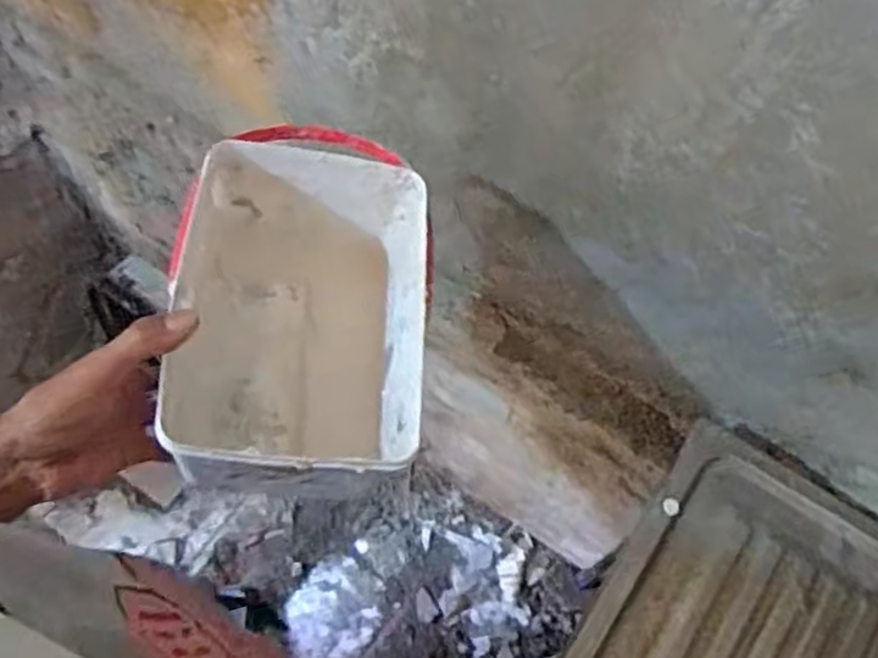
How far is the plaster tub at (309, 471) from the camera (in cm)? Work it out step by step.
Edge pixels: (293, 124), (293, 493)
True span ≈ 28.2 cm
Span in pixels = 493 − 124 = 369 px
Focal length ≈ 790 px
Distance from the camera = focal length × true span / span in pixels = 790 × 28.2 / 369 = 60.4 cm
